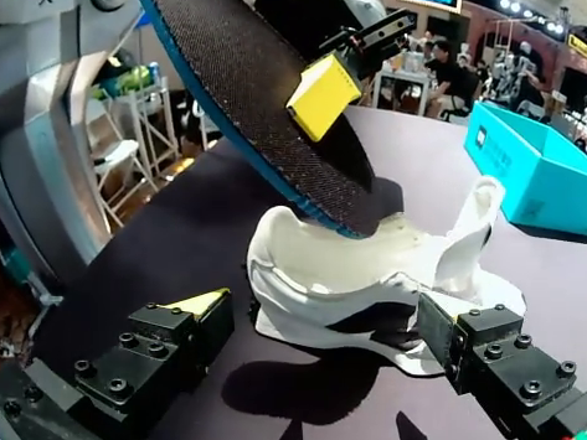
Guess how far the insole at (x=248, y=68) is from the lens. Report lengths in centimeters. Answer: About 8.8 centimeters.
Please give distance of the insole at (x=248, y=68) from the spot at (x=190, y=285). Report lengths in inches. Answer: About 10.4 inches.
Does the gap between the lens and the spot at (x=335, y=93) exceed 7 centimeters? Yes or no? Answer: Yes.
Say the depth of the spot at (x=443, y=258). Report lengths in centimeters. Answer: About 13.6 centimeters.
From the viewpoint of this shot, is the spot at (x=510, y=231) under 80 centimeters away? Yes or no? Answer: Yes.
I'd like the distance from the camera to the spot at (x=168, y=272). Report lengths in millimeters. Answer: About 302 millimeters.
